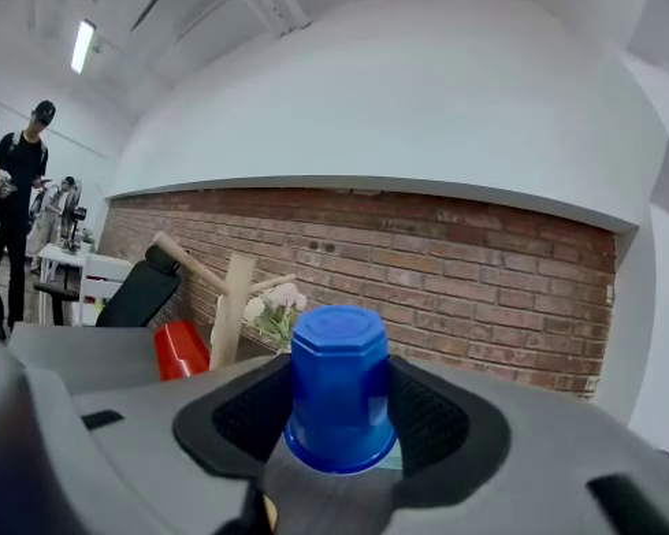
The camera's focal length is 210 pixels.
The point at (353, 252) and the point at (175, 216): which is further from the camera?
the point at (175, 216)
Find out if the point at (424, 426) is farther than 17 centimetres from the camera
nope
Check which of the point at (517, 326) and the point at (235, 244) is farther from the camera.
the point at (235, 244)
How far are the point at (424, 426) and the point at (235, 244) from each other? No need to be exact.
roughly 105 centimetres
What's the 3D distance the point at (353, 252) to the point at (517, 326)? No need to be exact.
roughly 59 centimetres
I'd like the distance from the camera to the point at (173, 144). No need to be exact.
roughly 129 centimetres
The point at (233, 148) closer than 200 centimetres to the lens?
yep
